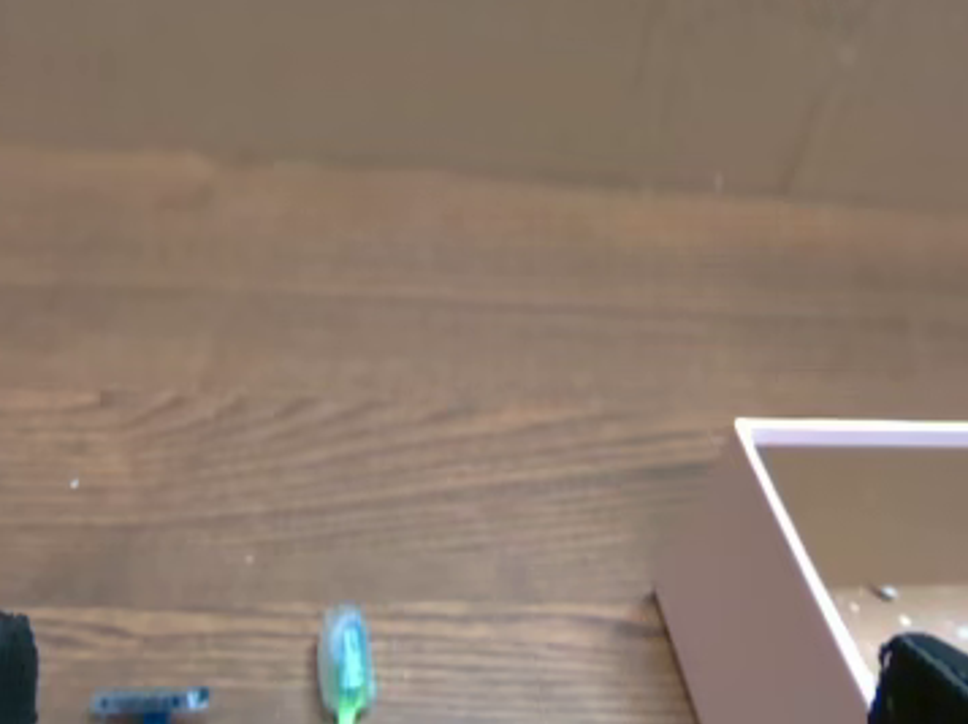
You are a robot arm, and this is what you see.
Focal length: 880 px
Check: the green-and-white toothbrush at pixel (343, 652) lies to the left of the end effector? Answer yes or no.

Yes

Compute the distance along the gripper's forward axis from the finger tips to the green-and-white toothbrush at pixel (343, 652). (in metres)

About 0.162 m

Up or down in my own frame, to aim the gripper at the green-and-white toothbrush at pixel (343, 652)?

Down

